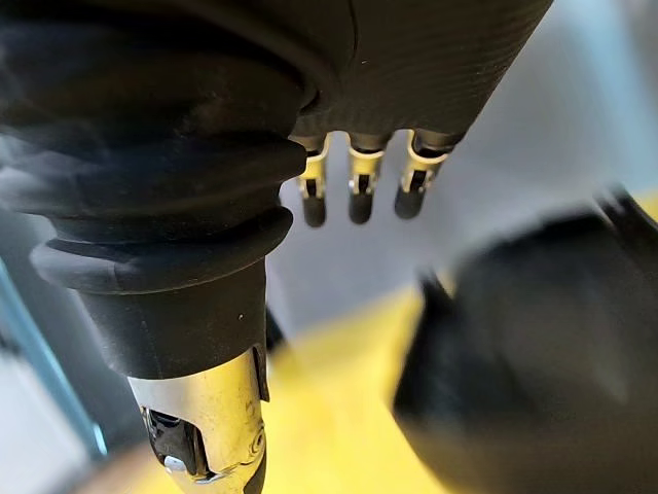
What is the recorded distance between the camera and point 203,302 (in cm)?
6.3

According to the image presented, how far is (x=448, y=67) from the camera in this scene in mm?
69

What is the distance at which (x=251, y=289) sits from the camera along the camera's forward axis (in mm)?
72

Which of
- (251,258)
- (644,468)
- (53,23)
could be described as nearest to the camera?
(53,23)

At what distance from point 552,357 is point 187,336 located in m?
0.177

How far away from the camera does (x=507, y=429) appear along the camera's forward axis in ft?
0.465

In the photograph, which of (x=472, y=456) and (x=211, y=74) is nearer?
(x=211, y=74)

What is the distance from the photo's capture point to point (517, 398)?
5.97 inches

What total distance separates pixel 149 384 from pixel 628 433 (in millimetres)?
166

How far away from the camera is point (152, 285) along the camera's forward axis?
54 millimetres

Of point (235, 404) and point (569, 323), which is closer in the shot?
point (235, 404)

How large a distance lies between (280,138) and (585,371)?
17.2cm

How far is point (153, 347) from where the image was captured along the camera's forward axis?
64 mm

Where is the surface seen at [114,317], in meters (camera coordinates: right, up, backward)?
(-0.041, -0.011, -0.062)

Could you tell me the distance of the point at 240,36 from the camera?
46 mm

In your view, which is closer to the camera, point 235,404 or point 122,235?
point 122,235

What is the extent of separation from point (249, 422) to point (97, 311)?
0.046 meters

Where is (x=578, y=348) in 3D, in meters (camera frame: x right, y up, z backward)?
(0.129, -0.044, -0.157)

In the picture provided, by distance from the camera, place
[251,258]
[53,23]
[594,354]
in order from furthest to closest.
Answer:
[594,354] → [251,258] → [53,23]

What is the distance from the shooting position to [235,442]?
8.1cm

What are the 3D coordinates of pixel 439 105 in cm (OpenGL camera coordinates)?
(3.2, 4.2, -8.4)

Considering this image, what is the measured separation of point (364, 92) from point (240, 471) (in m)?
0.104

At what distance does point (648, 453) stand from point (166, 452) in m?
0.161
